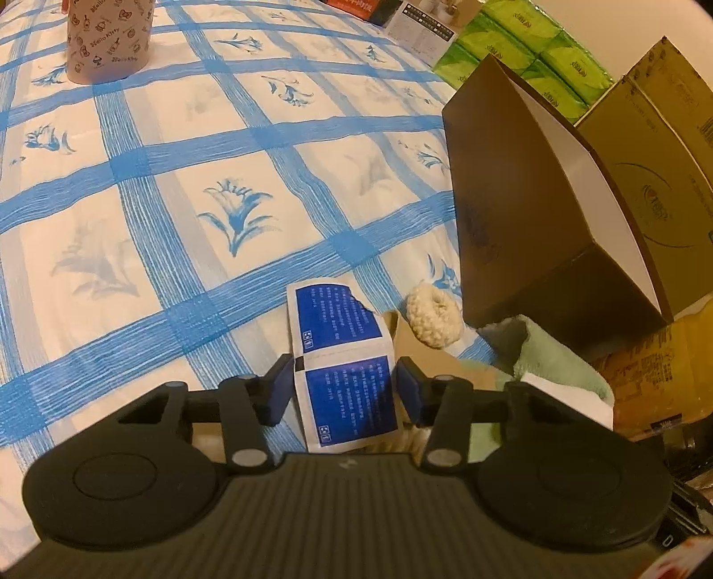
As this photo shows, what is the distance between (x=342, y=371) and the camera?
14.8cm

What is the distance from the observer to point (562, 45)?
37.5 centimetres

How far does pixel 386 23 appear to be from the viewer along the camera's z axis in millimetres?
551

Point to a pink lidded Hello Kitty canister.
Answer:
[109,40]

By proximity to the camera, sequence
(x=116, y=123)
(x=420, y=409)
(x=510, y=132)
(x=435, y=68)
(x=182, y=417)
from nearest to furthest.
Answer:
(x=182, y=417) → (x=420, y=409) → (x=116, y=123) → (x=510, y=132) → (x=435, y=68)

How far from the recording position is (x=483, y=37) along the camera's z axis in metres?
0.434

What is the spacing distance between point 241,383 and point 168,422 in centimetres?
3.0

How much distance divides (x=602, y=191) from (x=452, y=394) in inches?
18.86

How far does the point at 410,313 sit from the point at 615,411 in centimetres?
19.1

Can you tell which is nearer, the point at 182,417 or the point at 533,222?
the point at 182,417

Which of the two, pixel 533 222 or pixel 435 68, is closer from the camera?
pixel 533 222

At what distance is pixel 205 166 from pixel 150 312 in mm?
109

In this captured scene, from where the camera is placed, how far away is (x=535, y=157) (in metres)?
0.213

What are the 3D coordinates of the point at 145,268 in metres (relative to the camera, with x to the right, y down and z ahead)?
(-0.108, -0.007, 0.155)

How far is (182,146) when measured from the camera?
20.0 centimetres

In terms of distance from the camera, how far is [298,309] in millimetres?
172

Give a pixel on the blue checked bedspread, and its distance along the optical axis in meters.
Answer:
(178, 222), 0.175 meters

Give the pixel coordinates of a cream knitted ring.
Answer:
(434, 319)

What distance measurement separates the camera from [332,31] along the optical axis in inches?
16.75

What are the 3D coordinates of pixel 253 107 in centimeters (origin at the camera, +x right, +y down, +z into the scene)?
(-8.1, -15.2, 25.2)
